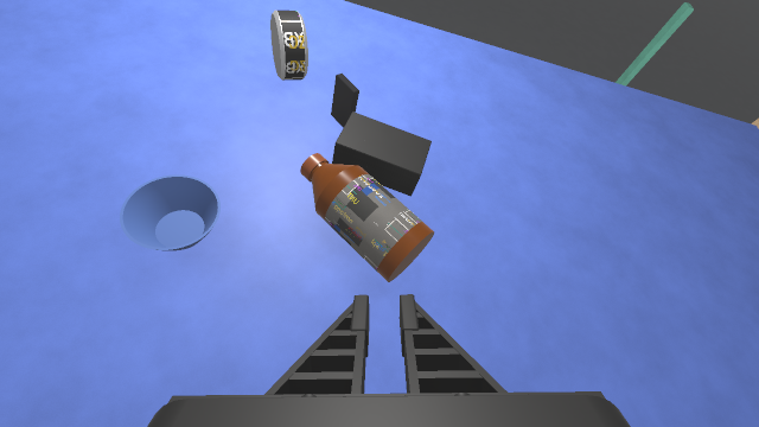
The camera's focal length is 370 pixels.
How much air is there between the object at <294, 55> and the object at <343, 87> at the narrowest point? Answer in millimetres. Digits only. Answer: 54
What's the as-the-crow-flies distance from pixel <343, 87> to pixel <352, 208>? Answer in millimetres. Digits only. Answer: 179
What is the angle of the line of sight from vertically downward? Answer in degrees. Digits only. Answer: 36
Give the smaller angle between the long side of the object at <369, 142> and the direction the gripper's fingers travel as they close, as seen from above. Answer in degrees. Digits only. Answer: 17
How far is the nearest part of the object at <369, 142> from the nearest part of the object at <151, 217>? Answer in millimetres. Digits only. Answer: 137
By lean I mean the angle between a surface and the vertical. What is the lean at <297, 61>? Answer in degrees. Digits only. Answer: 9
